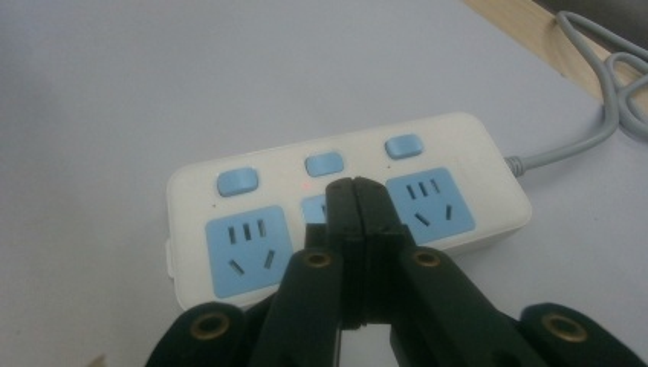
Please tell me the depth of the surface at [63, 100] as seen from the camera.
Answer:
8.1 inches
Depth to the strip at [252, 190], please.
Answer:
6.1 inches
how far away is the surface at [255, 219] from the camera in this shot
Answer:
5.8 inches
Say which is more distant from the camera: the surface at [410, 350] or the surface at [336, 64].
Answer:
the surface at [336, 64]
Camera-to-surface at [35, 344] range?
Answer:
5.7 inches
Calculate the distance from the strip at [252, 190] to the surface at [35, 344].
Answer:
4.5 inches
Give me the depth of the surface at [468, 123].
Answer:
7.2 inches
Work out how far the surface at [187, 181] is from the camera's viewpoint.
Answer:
6.1 inches
